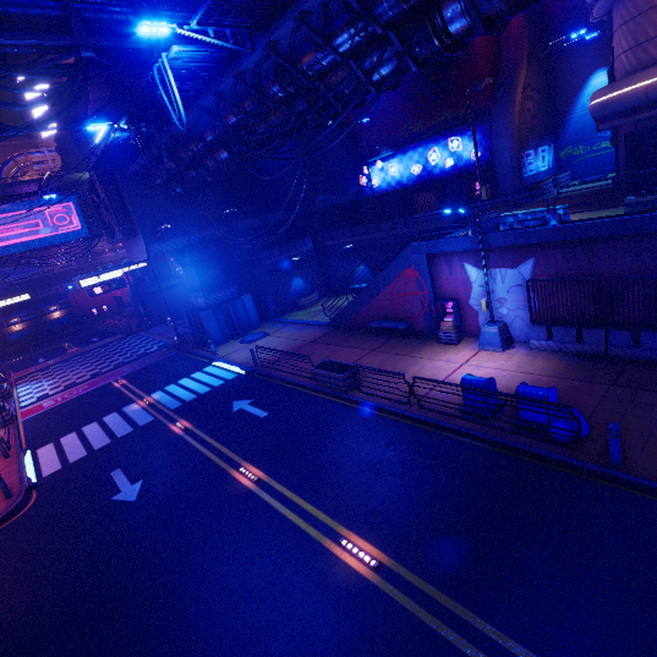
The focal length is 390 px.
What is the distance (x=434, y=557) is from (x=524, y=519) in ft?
7.19

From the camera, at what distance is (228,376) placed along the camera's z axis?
72.9ft

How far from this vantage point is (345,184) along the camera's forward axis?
34.5 m

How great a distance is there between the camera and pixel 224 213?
1089 inches

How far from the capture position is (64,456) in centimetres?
1770

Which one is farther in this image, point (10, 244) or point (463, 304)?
point (10, 244)

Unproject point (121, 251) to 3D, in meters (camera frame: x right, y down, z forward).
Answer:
(-33.40, -12.47, 62.36)

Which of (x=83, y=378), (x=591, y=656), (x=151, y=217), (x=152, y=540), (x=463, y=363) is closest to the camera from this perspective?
(x=591, y=656)

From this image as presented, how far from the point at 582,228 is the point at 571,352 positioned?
450cm

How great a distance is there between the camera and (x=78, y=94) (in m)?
12.9

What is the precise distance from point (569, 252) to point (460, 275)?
4.38 meters

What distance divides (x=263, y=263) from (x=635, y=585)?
27.2 meters

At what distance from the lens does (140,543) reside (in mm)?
11092

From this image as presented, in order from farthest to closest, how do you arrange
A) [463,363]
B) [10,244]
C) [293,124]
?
[10,244] > [463,363] > [293,124]

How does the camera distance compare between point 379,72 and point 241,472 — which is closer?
point 379,72

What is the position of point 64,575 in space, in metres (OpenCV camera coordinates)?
(-7.28, 6.79, 10.65)

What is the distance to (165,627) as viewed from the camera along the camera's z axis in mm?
8453

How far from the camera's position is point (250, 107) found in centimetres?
1435

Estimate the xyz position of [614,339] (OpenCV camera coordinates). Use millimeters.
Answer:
(9684, 364, 13478)

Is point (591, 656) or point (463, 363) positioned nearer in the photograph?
point (591, 656)

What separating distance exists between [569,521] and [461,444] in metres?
3.48

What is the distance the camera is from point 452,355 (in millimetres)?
16999

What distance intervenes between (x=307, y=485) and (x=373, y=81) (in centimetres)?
1234
